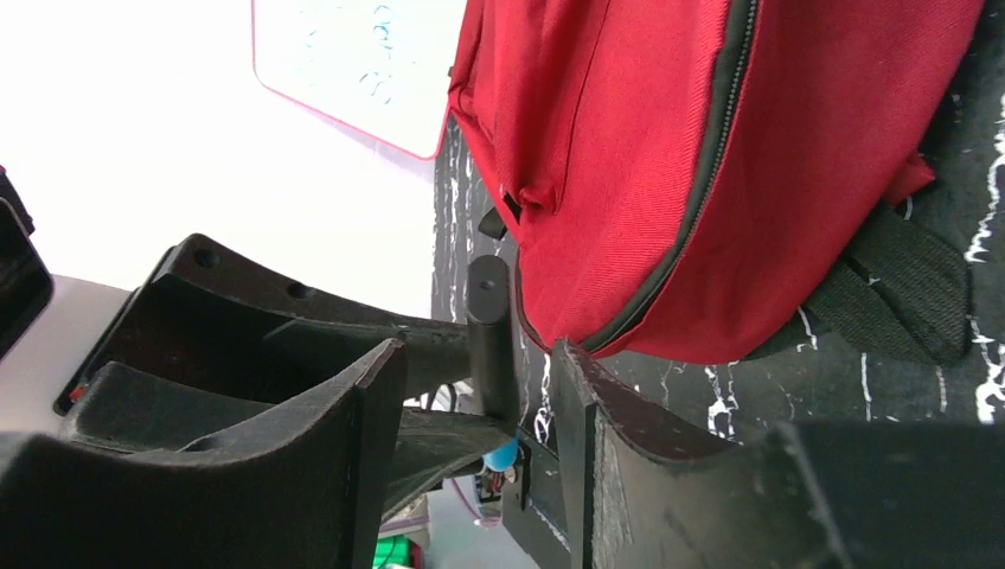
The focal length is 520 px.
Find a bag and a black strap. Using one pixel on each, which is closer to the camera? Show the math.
Bag: at (692, 130), depth ≈ 17.1 cm
Black strap: at (891, 296), depth ≈ 21.4 cm
Comparison: 17.1 < 21.4
Closer to the camera: bag
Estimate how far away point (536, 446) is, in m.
0.52
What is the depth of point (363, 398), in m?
0.10
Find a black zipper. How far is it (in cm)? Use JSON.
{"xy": [734, 56], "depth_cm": 15.5}
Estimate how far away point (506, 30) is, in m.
0.33
